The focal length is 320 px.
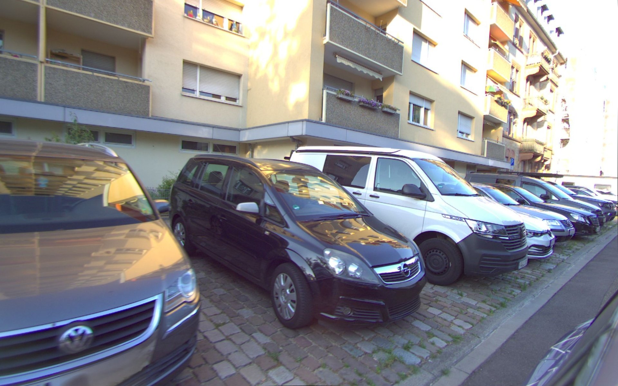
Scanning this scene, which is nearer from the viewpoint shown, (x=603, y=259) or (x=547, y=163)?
(x=603, y=259)

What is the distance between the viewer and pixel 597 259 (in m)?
6.82

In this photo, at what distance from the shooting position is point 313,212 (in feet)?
11.8

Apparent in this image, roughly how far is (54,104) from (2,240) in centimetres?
927

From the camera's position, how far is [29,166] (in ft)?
9.26

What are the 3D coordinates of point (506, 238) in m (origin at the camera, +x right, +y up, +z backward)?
(2.81, -0.65, -4.45)

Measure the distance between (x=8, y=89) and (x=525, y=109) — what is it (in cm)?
3135

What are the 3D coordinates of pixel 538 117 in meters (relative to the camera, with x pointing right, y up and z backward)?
(20.02, 5.90, -27.33)

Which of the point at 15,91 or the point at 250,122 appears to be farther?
the point at 250,122

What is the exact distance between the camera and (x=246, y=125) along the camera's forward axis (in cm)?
1347

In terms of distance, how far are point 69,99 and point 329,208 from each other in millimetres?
9757

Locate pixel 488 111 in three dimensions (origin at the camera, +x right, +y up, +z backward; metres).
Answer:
(11.60, 4.75, -20.23)

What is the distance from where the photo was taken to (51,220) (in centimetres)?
237

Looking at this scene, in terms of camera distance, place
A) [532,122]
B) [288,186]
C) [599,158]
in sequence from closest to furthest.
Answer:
[288,186] → [532,122] → [599,158]

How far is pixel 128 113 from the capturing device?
402 inches

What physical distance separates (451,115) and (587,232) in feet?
31.7

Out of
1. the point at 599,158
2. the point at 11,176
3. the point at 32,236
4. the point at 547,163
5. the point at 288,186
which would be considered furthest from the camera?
the point at 599,158

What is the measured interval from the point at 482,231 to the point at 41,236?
4801mm

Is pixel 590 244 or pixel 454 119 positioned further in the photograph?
pixel 454 119

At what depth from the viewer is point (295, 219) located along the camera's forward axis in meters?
3.26

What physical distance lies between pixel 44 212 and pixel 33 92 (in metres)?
9.06

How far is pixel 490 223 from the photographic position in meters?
4.32

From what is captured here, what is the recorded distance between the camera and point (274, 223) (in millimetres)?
3483
